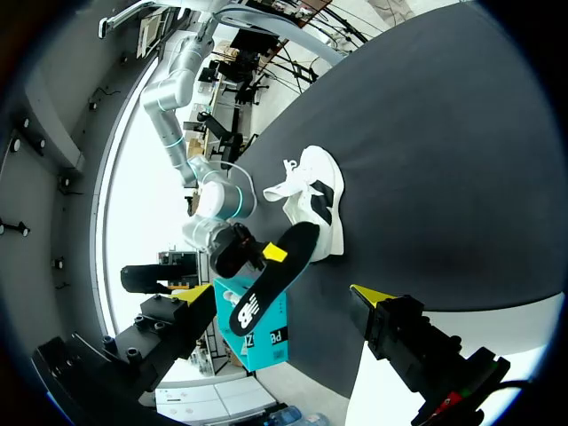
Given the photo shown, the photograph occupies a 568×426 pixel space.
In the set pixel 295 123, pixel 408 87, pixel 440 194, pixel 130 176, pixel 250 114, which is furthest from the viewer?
pixel 250 114

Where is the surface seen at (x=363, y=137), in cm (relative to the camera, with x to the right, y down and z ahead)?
(18.5, -18.4, 37.1)

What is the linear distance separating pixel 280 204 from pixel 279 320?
1.313ft

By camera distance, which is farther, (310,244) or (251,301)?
(310,244)

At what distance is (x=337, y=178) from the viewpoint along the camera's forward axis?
0.420 meters

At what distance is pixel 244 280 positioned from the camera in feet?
2.574

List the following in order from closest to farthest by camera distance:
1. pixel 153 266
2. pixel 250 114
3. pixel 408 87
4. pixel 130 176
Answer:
pixel 408 87, pixel 153 266, pixel 130 176, pixel 250 114

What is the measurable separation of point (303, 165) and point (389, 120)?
0.238 meters

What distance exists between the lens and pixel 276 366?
6.468ft

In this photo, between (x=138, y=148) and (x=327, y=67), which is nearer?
(x=327, y=67)

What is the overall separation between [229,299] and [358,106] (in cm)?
87.3

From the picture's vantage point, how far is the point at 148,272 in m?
1.776

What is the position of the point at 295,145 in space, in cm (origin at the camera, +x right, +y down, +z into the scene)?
(4.6, -23.8, 59.0)

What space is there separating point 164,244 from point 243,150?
2.077 m

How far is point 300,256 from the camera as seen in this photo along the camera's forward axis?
0.324 m

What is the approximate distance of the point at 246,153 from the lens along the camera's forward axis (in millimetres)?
983

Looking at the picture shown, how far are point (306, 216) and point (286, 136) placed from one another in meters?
0.386

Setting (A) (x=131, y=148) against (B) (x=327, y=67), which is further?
(A) (x=131, y=148)

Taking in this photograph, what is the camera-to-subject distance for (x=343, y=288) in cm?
40.0

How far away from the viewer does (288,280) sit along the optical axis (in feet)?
0.951

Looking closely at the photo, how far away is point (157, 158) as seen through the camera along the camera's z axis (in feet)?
9.385

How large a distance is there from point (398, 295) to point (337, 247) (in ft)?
0.584

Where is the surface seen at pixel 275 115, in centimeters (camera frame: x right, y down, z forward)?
(-9.4, -143.3, 236.5)
